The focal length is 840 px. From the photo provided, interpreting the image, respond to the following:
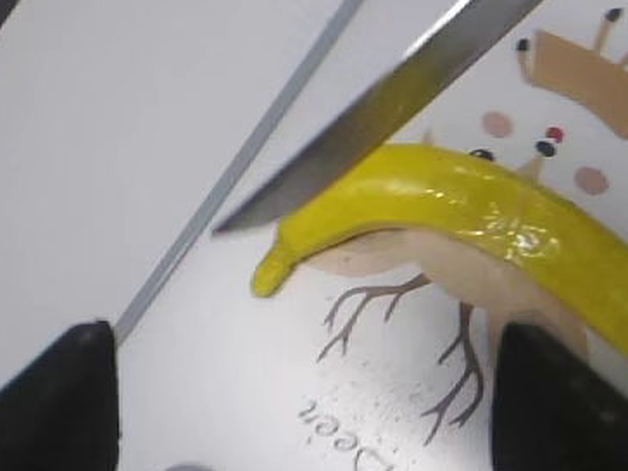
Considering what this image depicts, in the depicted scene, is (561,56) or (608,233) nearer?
(608,233)

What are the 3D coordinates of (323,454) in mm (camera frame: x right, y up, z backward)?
(4, -89, -358)

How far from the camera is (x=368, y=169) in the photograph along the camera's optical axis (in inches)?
13.22

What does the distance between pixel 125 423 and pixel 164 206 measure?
0.097 meters

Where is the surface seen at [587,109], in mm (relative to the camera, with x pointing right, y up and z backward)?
(113, 53, -353)

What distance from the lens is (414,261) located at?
1.178 ft

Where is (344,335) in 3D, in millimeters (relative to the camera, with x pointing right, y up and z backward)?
(13, -42, -361)

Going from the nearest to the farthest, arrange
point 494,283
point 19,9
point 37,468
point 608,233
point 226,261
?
1. point 37,468
2. point 608,233
3. point 494,283
4. point 226,261
5. point 19,9

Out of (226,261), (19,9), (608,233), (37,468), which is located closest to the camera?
(37,468)

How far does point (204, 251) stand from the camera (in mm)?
379

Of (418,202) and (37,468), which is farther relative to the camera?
(418,202)

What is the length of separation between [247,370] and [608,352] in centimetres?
14.6

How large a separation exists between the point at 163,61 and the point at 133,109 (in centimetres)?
2.7

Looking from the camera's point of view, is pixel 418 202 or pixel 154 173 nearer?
pixel 418 202

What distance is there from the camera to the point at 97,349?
10.8 centimetres

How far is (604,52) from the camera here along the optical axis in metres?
0.355

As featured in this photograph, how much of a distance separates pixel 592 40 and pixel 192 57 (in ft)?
0.591

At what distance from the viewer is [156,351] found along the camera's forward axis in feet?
1.240

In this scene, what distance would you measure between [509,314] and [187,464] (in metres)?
0.149

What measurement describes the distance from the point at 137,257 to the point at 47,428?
30.3 centimetres

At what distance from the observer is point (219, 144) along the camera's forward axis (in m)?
0.388

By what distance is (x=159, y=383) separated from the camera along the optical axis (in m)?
0.376

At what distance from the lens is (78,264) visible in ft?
1.299
